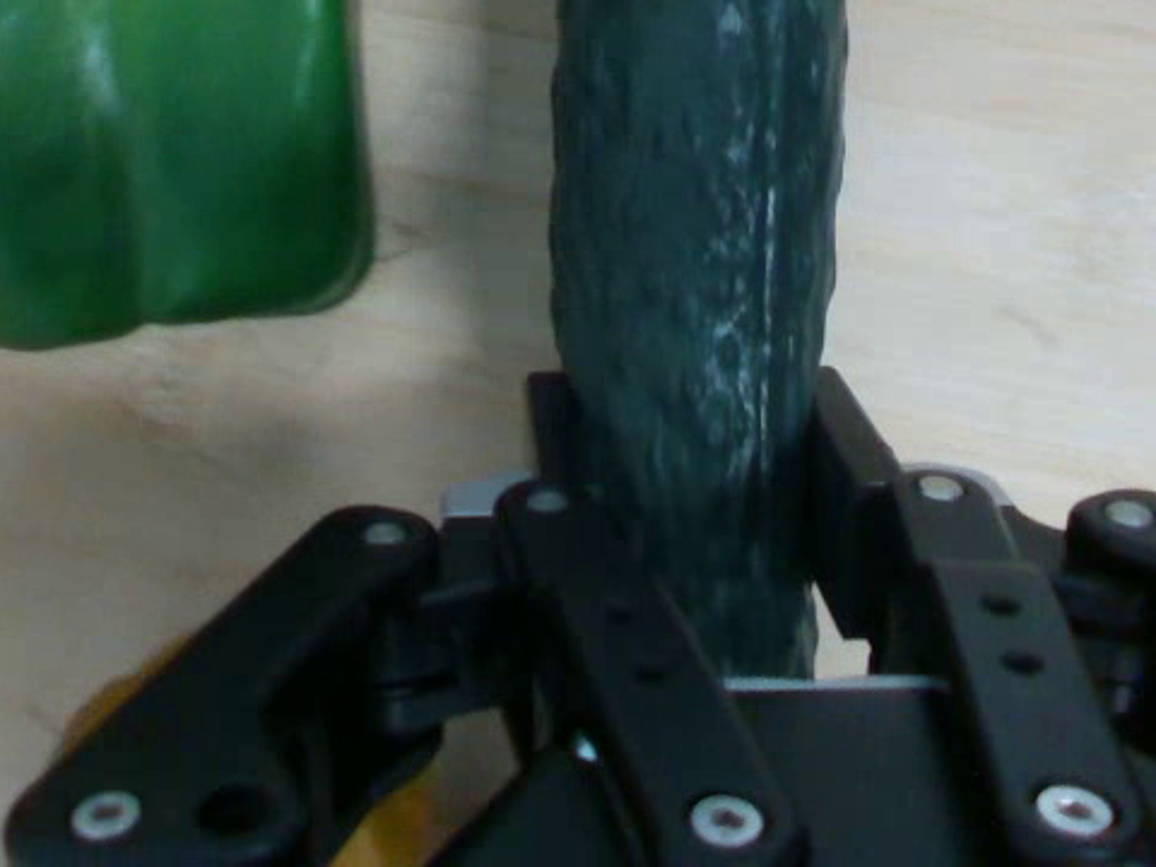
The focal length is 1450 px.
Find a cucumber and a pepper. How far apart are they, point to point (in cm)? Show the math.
Cucumber: pixel (702, 193), depth ≈ 17.0 cm
Pepper: pixel (102, 25), depth ≈ 17.2 cm
Difference across the image ≈ 7.3 cm
Depth difference = 17.2 − 17.0 = 0.2 cm
Distance = √(difference across the image² + depth difference²) = √(7.3² + 0.2²) = 7.3 cm
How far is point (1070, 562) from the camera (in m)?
0.15
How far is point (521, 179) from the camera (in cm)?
23.3
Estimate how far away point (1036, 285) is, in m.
0.23
